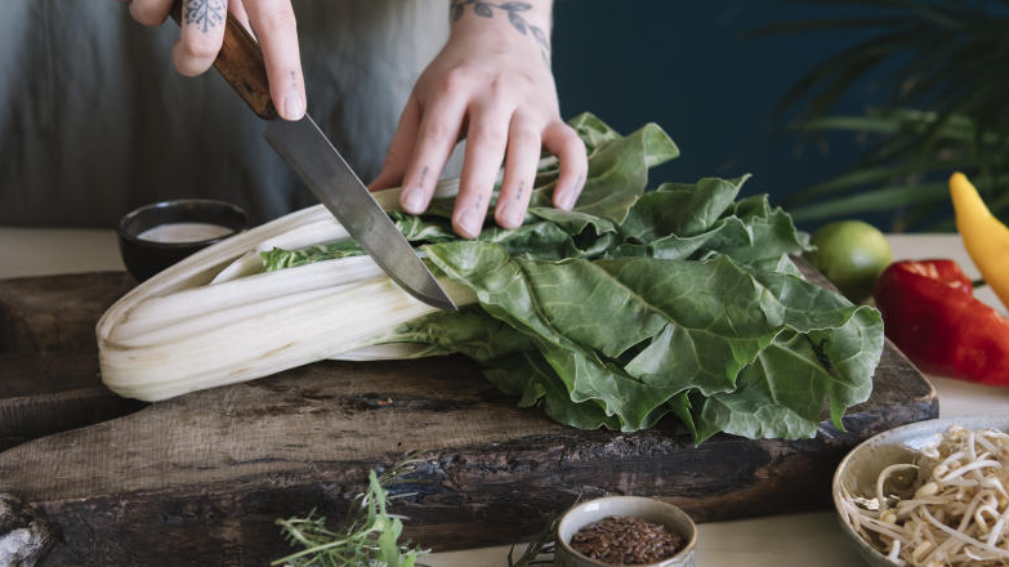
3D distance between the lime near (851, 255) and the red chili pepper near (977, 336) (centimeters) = 12.4
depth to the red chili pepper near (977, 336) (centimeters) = 99.1
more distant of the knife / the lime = lime
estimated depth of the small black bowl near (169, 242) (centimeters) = 95.6
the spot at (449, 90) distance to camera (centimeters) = 94.2
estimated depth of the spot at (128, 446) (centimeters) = 84.0
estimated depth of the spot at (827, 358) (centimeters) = 86.8
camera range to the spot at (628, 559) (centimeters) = 77.9
